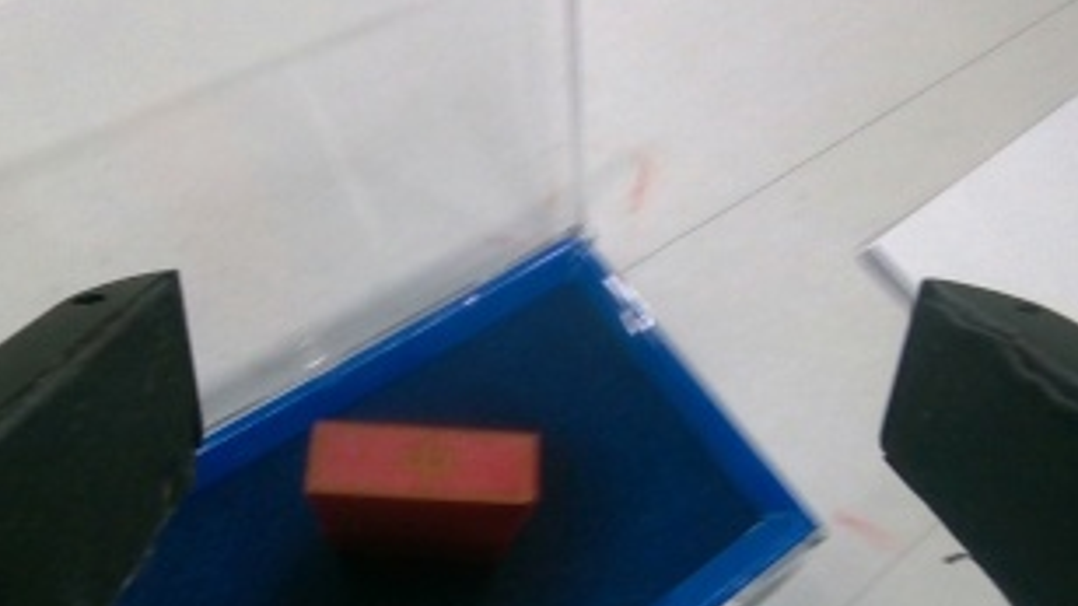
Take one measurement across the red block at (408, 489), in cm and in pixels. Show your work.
True span ≈ 3.4 cm
Endpoints: (305, 484), (536, 496)
Span in the image = √((536 - 305)² + (496 - 484)²) = 231 px
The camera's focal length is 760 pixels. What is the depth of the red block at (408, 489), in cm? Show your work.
Distance = focal length · true span / span in the image = 760 · 3.4 / 231 = 11.2 cm
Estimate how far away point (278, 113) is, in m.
0.202
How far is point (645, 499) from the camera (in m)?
0.153
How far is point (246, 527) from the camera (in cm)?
14.3
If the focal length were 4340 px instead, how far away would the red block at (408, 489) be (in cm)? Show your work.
Distance = focal length · true span / span in the image = 4340 · 3.4 / 231 = 63.9 cm
